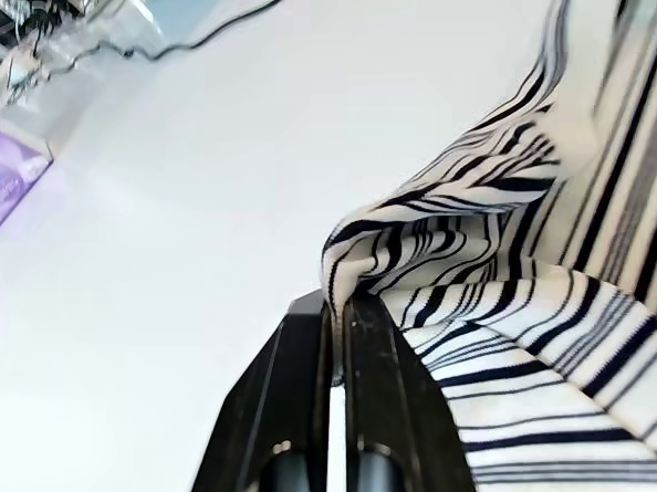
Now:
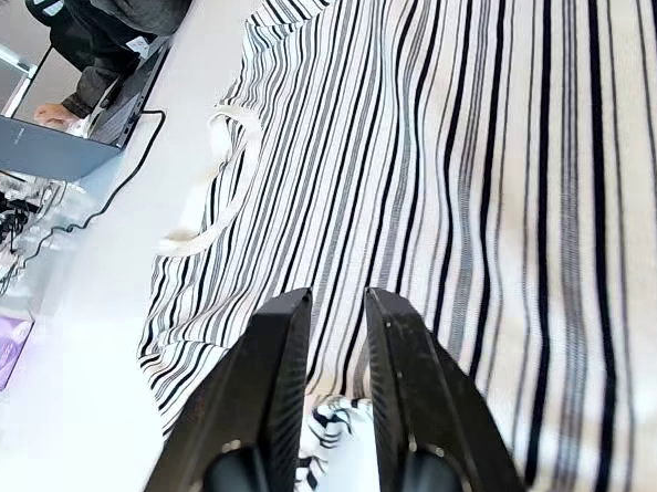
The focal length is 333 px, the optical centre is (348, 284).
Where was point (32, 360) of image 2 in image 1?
[43, 218]
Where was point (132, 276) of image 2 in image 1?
[246, 175]
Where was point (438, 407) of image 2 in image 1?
on the gripper
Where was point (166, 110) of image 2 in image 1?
out of view
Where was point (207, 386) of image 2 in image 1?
on the gripper
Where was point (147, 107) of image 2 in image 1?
out of view
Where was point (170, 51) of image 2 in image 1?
out of view
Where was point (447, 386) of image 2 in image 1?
on the gripper
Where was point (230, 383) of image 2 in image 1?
on the gripper
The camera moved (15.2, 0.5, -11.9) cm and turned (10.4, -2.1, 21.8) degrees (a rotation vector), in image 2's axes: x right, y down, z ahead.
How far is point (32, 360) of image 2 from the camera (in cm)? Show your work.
Match in image 1: (43, 218)
Lens distortion: small
Without the rotation = (43, 218) rotated by (-10.4, 2.1, -21.8) degrees = (70, 392)
Disparity in x = 70 - 32 = 38 px
Pixels from centre = 70 - 348 = -278 px
Depth = (focal length * move right - pixels from centre * move ahead) / disparity = (333 * 15.2 - (-278) * (-11.9)) / 38 = (5061.6 - 3308.2) / 38 = 1753.4 / 38 = 46.1 cm
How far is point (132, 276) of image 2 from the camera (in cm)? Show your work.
Match in image 1: (246, 175)
Lens distortion: small
Without the rotation = (246, 175) rotated by (-10.4, 2.1, -21.8) degrees = (241, 279)
Disparity in x = 241 - 132 = 109 px
Pixels from centre = 241 - 348 = -107 px
Depth = (focal length * move right - pixels from centre * move ahead) / disparity = (333 * 15.2 - (-107) * (-11.9)) / 109 = (5061.6 - 1273.3) / 109 = 3788.3 / 109 = 34.8 cm
